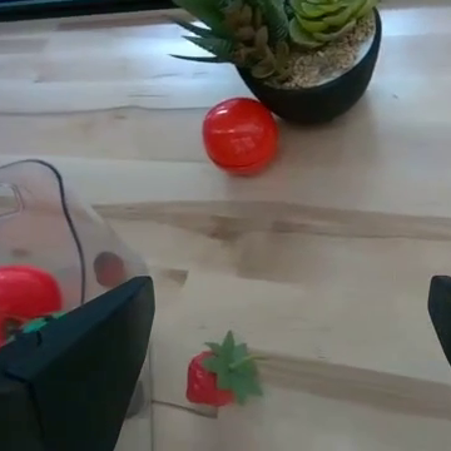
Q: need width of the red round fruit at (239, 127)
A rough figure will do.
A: about 0.05 metres
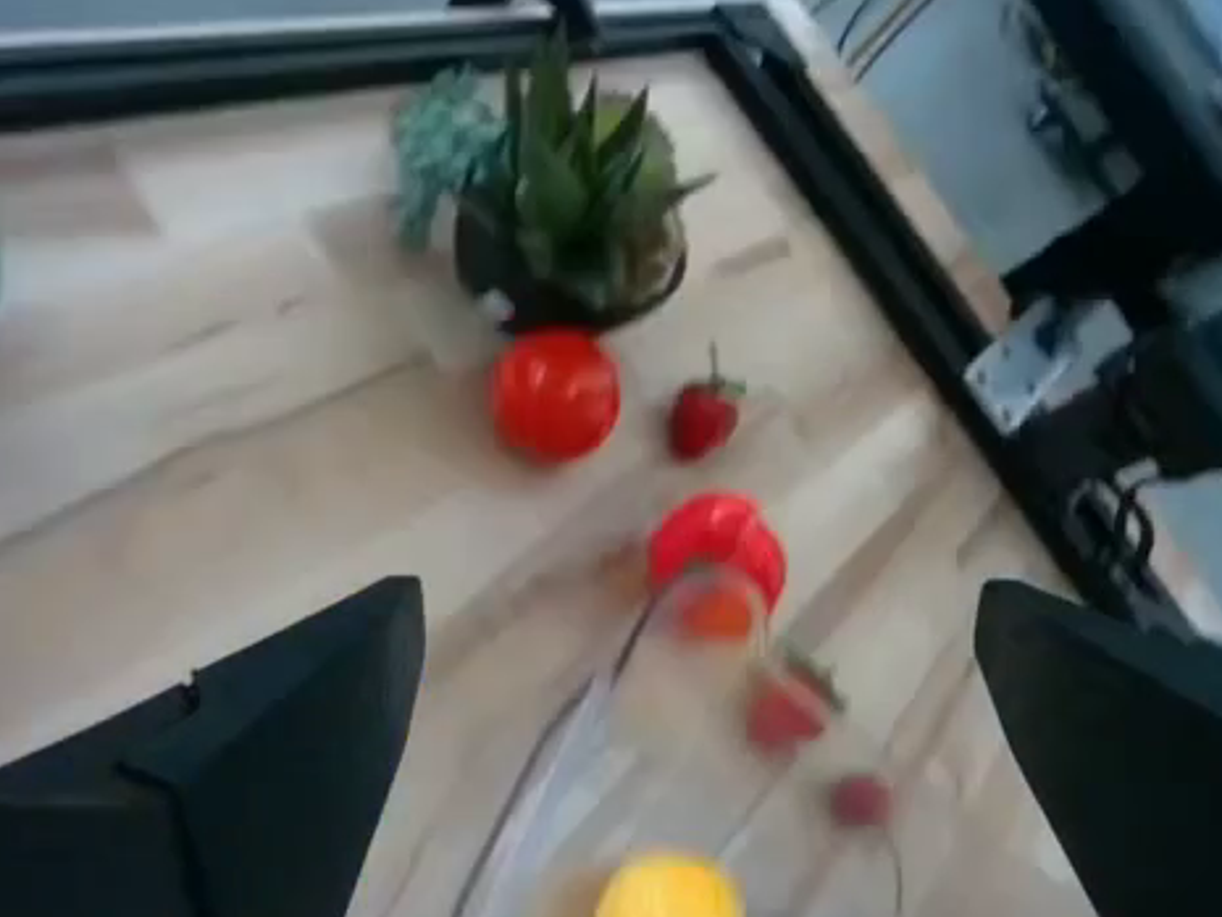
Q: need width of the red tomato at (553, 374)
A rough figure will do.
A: about 0.05 metres
